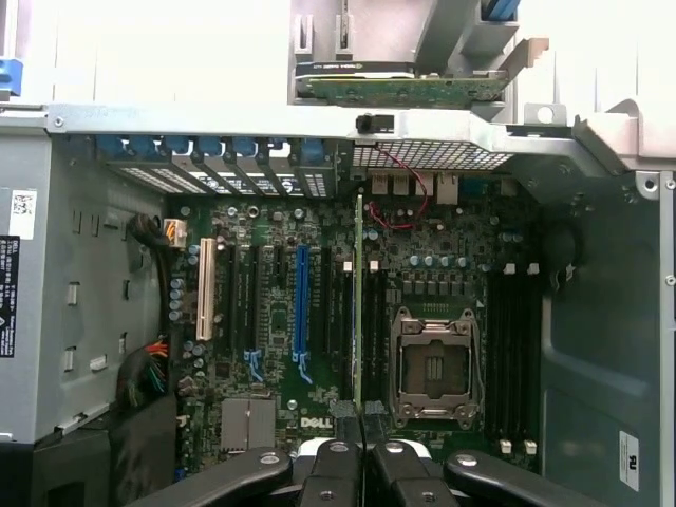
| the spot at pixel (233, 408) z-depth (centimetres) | 35 |
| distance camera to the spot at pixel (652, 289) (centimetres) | 22 |
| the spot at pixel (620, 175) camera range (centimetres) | 22 |
